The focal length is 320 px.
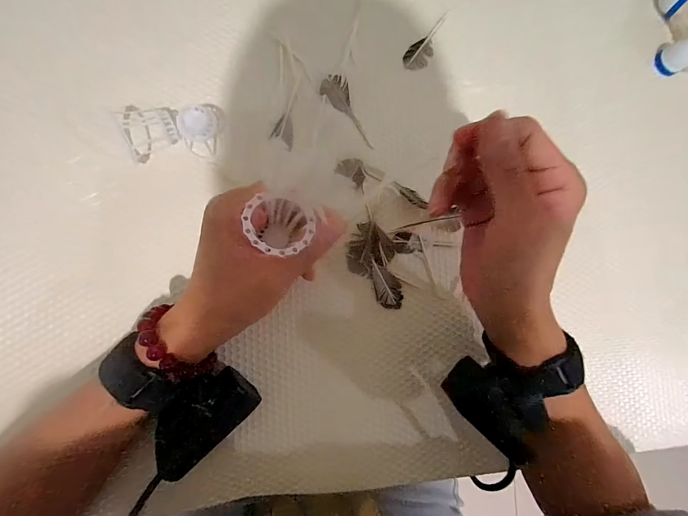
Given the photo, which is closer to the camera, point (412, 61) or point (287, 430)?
point (287, 430)

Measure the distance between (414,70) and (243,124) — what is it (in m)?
0.155

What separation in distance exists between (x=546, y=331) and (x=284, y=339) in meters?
0.181

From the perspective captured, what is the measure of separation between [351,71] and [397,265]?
0.169 meters

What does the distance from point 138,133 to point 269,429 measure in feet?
0.819

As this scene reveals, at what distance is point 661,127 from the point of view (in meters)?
0.496

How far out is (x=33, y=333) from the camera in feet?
0.940

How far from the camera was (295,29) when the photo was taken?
0.270 meters

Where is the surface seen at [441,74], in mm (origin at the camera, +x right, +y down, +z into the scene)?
(86, -162, 286)

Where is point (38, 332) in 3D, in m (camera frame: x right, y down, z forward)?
(-0.270, 0.066, 0.287)

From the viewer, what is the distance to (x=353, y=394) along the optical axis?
25.9 cm

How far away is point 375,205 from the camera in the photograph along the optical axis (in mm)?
269

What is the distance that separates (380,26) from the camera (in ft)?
0.924

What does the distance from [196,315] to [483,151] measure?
0.619 feet

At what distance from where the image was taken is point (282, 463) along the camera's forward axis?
25.4 cm

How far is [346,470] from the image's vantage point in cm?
25.5

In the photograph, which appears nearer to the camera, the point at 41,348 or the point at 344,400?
the point at 344,400

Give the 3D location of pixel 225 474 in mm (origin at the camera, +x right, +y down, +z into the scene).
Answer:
(-90, 164, 246)

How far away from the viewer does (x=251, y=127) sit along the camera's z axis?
10.28 inches

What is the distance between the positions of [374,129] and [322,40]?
86 millimetres
